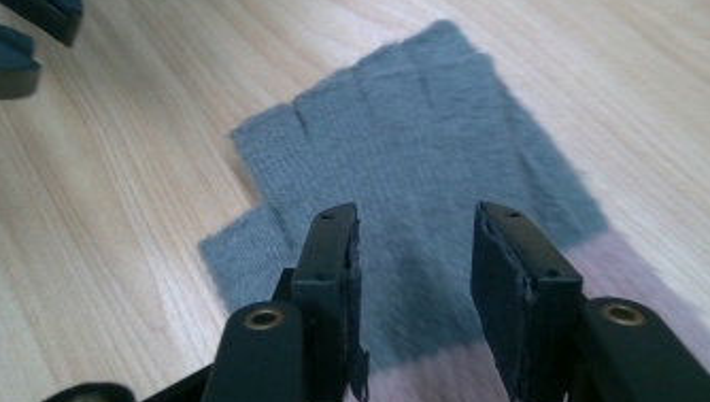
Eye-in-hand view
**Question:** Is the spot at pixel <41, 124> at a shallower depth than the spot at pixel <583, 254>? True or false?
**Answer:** False

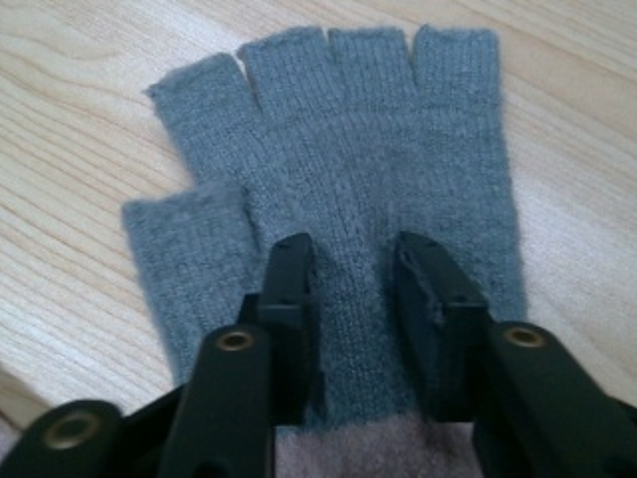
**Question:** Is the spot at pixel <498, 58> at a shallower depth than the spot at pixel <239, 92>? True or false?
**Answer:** False

